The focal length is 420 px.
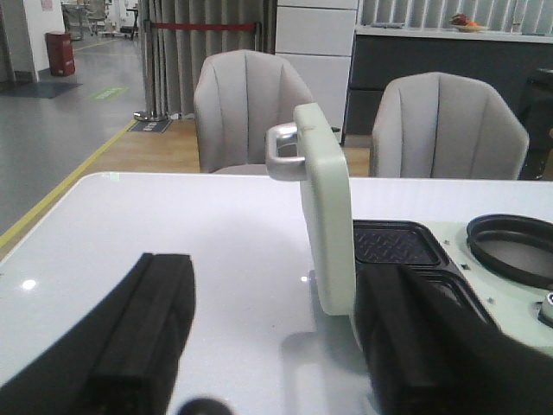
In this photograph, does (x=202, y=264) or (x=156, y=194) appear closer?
(x=202, y=264)

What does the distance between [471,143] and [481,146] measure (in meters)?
0.03

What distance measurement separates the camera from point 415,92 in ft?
4.51

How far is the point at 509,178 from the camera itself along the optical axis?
1.31 meters

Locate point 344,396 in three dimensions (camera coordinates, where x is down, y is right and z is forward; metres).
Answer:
(0.206, 0.066, 0.423)

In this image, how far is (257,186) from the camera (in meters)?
0.88

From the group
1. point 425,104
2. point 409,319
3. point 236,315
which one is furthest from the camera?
point 425,104

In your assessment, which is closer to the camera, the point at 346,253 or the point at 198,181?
the point at 346,253

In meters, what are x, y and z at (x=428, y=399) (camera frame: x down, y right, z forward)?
(0.037, 0.026, 0.075)

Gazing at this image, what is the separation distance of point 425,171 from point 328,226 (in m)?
1.17

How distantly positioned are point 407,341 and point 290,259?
558mm

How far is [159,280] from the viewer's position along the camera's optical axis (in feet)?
0.32

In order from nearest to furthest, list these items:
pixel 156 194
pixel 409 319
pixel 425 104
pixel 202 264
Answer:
pixel 409 319, pixel 202 264, pixel 156 194, pixel 425 104

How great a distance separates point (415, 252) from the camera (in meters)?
0.57

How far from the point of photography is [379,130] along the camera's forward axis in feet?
4.28

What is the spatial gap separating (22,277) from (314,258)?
412mm

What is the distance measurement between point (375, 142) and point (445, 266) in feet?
2.66

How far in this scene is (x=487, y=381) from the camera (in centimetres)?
6.8

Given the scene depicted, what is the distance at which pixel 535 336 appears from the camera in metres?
0.42

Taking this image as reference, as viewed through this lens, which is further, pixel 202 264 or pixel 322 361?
pixel 202 264

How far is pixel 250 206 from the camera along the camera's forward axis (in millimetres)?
793

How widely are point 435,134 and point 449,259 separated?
3.123 feet

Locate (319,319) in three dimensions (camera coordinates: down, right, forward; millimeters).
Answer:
(160, 51, 520)
